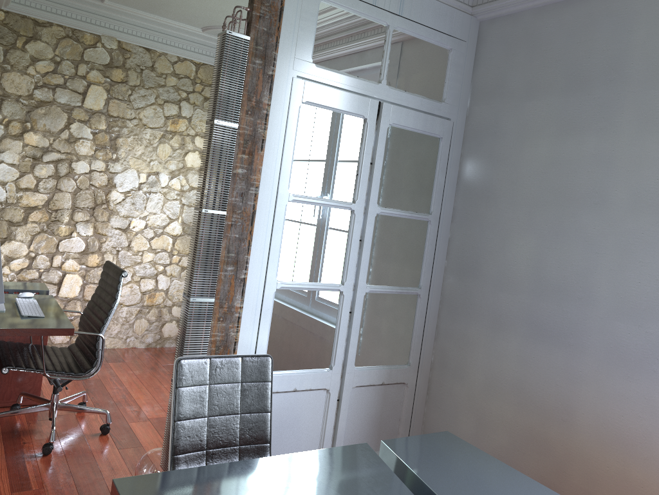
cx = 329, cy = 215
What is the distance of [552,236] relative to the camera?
281 cm

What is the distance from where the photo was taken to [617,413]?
2.46 metres

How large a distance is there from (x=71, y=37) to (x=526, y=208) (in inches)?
158

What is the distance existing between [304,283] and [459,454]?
1.06 metres

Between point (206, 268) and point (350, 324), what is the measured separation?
0.91 m

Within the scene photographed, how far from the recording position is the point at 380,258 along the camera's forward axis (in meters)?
3.13

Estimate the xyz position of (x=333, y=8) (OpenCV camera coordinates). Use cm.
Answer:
(3, -148, 409)

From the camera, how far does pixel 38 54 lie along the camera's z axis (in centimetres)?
473

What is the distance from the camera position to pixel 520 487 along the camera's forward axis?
2.08 metres

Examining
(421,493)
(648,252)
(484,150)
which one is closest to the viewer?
(421,493)

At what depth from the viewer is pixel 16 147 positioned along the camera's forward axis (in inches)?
185

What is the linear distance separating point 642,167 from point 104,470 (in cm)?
308

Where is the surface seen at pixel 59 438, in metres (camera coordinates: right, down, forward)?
(-1.60, 1.32, 3.37)

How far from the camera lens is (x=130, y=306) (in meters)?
5.34

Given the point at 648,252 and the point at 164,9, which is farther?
the point at 164,9

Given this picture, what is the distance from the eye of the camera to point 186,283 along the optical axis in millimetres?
2590

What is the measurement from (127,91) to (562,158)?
3.87m

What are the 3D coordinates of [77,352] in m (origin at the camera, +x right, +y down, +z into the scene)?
(-1.59, 0.86, 3.59)

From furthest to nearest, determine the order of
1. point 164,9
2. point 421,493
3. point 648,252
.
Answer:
point 164,9
point 648,252
point 421,493

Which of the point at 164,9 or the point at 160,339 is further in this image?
the point at 160,339

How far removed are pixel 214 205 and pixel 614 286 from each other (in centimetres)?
181

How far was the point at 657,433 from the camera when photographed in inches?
91.1

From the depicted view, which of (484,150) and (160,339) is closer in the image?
(484,150)
